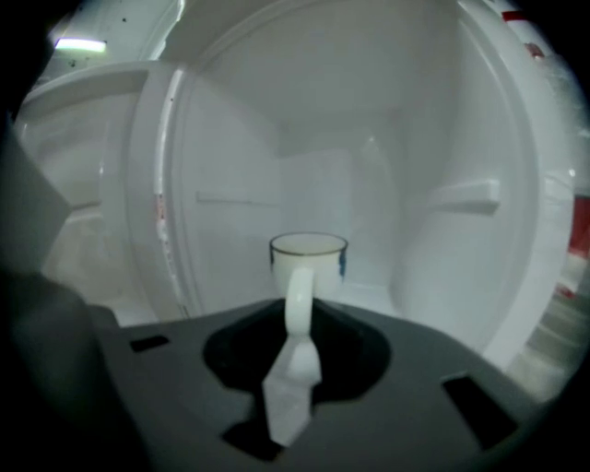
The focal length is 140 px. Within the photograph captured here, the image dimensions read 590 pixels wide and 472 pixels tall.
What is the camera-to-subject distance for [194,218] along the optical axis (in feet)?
0.41

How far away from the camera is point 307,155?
20.2 centimetres

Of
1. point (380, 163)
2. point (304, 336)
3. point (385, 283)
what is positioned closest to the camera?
point (304, 336)

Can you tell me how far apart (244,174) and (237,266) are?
0.415 ft

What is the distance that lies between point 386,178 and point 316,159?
0.345ft

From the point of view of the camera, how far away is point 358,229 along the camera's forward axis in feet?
0.63

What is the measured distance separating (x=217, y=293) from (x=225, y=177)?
14.4 centimetres

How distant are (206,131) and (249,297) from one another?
9.02 inches

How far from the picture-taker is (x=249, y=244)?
7.59 inches

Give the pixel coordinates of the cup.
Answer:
[309, 251]

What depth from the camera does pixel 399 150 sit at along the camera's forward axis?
14.0 centimetres

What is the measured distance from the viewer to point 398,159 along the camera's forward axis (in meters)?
0.14

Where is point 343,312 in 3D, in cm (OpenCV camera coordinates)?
(2.8, 4.8, 7.5)

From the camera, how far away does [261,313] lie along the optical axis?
0.08 m

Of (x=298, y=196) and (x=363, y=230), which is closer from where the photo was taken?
(x=363, y=230)

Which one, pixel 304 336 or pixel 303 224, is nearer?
pixel 304 336

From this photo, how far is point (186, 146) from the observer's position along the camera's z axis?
104 millimetres

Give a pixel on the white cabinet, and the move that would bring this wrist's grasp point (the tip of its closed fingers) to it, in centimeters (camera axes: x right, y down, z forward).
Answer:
[230, 166], offset (-7.7, -13.8, 4.7)

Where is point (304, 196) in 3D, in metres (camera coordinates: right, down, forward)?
(0.012, -0.061, 0.220)
